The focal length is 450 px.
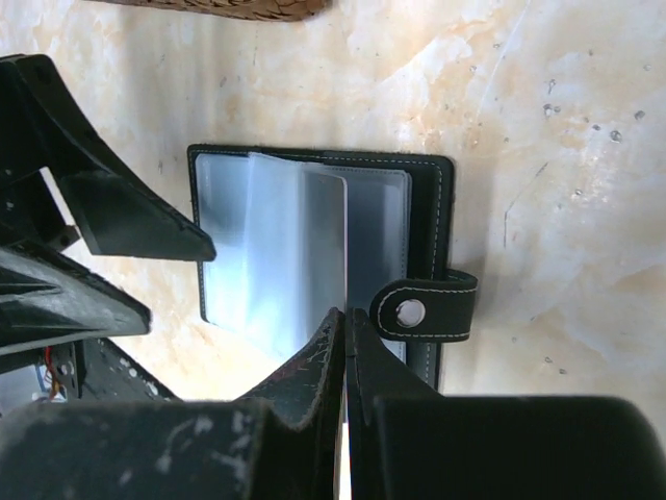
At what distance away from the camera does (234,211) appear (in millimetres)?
233

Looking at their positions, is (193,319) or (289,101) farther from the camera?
(193,319)

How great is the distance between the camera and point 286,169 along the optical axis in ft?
0.644

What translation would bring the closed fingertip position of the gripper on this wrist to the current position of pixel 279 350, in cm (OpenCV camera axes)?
(-3.2, 2.9, 7.8)

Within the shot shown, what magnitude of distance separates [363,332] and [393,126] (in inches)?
3.55

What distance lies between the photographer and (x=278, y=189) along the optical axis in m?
0.204

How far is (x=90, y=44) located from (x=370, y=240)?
28.1cm

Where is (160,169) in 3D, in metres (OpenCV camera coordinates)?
(-0.110, -0.052, 0.294)

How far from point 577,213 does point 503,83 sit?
4.8 cm

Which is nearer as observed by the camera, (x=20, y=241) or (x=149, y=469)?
(x=149, y=469)

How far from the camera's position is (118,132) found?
32.6 centimetres

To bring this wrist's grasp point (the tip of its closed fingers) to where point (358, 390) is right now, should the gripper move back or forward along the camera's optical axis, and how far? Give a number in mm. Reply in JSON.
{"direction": "back", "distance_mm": 67}

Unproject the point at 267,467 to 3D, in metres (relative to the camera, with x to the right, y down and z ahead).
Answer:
(-0.005, 0.017, 0.036)

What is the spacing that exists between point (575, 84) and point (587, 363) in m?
0.086

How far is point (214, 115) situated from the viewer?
24.7 centimetres

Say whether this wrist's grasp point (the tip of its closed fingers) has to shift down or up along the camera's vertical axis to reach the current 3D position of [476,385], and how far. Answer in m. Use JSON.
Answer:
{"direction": "down", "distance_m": 0.030}

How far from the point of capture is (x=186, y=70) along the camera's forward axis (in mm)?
257

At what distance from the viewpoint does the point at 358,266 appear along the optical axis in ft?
0.604

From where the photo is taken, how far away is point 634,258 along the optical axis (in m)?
0.125

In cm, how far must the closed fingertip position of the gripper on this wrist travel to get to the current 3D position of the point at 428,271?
3.7

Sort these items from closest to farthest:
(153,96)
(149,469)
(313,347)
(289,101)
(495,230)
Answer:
(149,469) < (313,347) < (495,230) < (289,101) < (153,96)

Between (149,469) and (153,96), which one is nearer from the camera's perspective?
(149,469)

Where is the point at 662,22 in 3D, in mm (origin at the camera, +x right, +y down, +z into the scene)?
(86, -60, 111)

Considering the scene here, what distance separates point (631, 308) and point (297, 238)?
0.422 ft

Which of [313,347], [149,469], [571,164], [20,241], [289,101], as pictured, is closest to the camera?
[149,469]

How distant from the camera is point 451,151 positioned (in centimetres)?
15.8

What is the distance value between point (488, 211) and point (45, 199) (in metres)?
0.222
